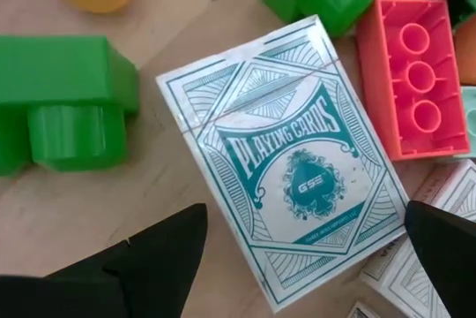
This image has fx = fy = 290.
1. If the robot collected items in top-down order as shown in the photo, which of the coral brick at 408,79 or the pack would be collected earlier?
The coral brick
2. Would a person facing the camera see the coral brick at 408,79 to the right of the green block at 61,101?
No
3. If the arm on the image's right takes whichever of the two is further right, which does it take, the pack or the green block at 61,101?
The pack
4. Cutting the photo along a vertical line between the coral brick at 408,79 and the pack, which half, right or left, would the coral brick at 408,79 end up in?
Right
